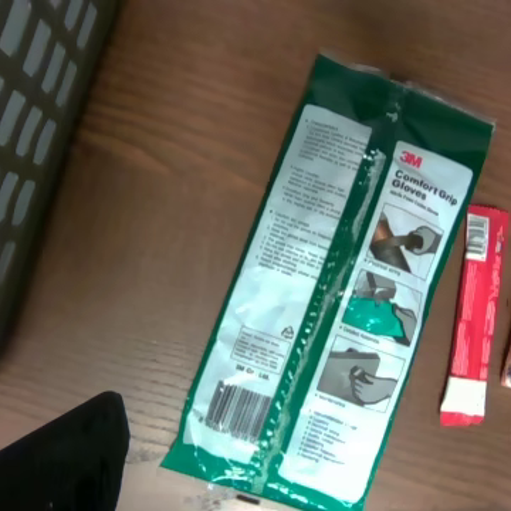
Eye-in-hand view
Query: What's the distance to the green packet seen at (301, 381) from the camera position?
Result: Around 0.305 meters.
Query: For a 0.05 meters opening, is the barcode seen at (237, 410) narrow enough?
Result: Yes.
Query: Tell me the distance from the viewpoint to the barcode seen at (237, 410).
Result: Around 0.299 meters.
